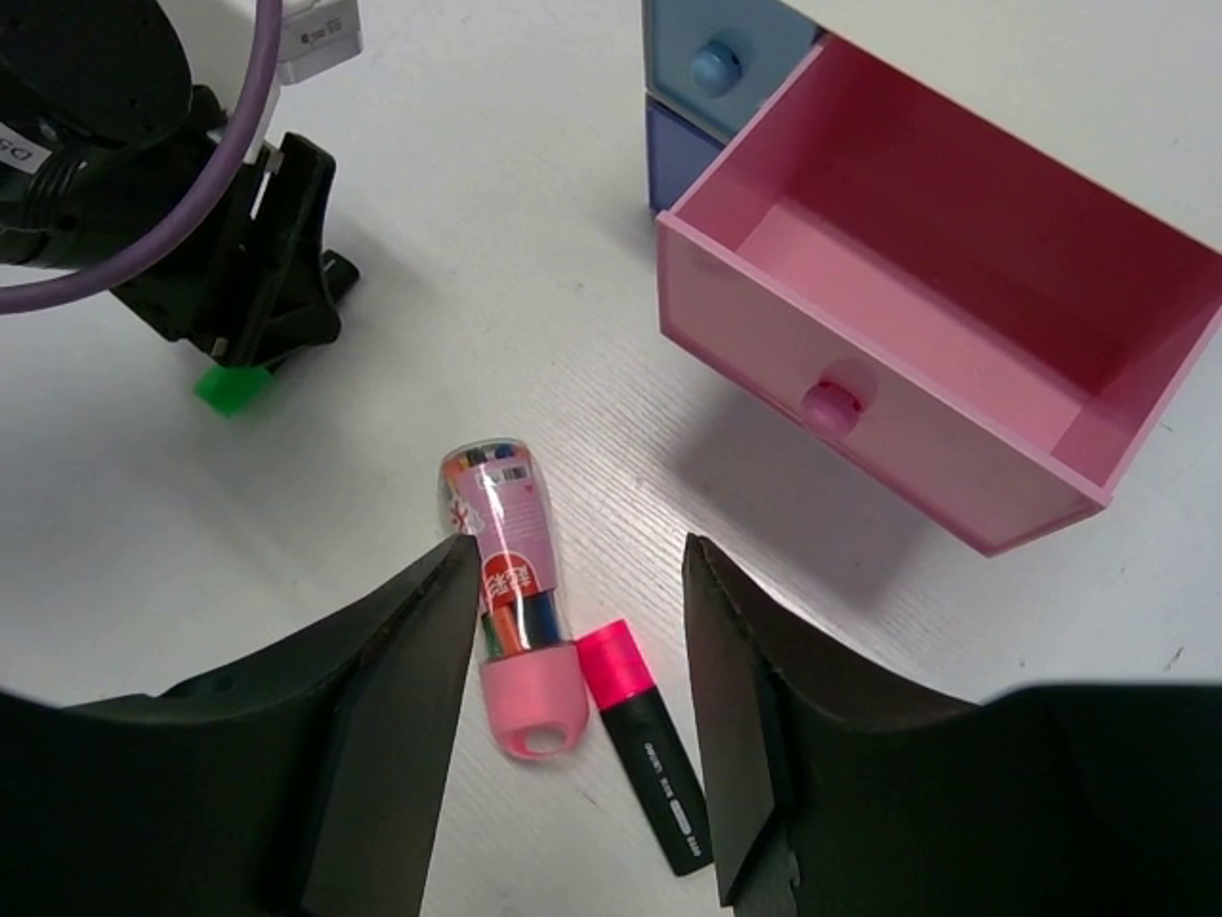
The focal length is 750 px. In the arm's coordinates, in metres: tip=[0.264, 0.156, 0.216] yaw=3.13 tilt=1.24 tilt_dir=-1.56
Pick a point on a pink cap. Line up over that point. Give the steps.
Pink cap: pixel (617, 677)
Where the gripper would land: (622, 655)
Offset right in the image ≈ -0.002 m
Offset up in the image ≈ -0.009 m
Image right, in the arm's axes = (cos(yaw), sin(yaw)) = (cos(3.13), sin(3.13)) = (-1.000, 0.012)
Image up, in the arm's axes = (-sin(yaw), cos(yaw)) = (-0.012, -1.000)
Move = offset right · image right + offset up · image up = -0.002 · (-1.000, 0.012) + (-0.009) · (-0.012, -1.000) = (0.002, 0.009) m
Target = tip + move = (0.264, 0.156) + (0.002, 0.009) = (0.266, 0.165) m
Distance to move = √(0.002² + 0.009²) = 0.009 m
Lined up already (within 0.02 m)? 0.009 < 0.02, so yes
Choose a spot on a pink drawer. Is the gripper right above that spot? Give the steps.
Pink drawer: pixel (982, 325)
Where the gripper would land: (622, 655)
Offset right in the image ≈ 0.143 m
Offset up in the image ≈ 0.116 m
Image right, in the arm's axes = (cos(yaw), sin(yaw)) = (cos(3.13), sin(3.13)) = (-1.000, 0.012)
Image up, in the arm's axes = (-sin(yaw), cos(yaw)) = (-0.012, -1.000)
Move = offset right · image right + offset up · image up = 0.143 · (-1.000, 0.012) + 0.116 · (-0.012, -1.000) = (-0.144, -0.114) m
Target = tip + move = (0.264, 0.156) + (-0.144, -0.114) = (0.120, 0.042) m
Distance to move = √((-0.144)² + (-0.114)²) = 0.184 m
Lined up (within 0.02 m)? 0.184 ≥ 0.02, so no
